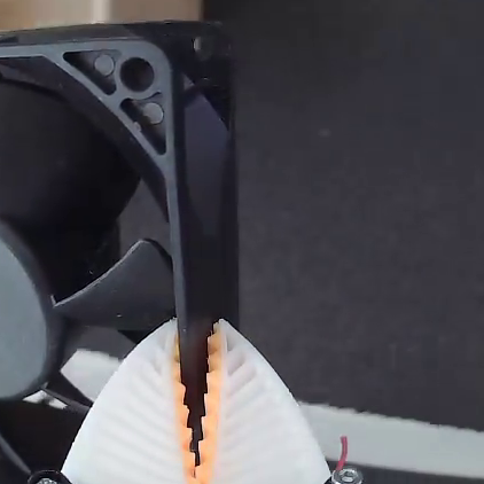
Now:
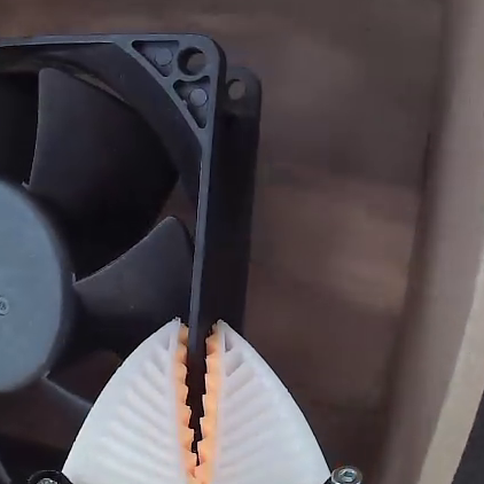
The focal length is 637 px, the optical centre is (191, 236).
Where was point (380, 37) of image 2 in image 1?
out of view
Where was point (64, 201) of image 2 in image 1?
moved
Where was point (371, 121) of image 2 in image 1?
out of view
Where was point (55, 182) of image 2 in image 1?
moved
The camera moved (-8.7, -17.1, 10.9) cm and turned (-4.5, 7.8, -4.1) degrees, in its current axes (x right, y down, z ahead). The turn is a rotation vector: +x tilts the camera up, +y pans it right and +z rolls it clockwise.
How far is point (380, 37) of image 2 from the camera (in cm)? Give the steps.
In image 1: out of view, so can't triangulate
Depth by eye ≈ 15.7 cm
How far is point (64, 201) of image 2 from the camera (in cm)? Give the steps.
In image 1: it moved, so can't triangulate
Depth by eye ≈ 13.4 cm
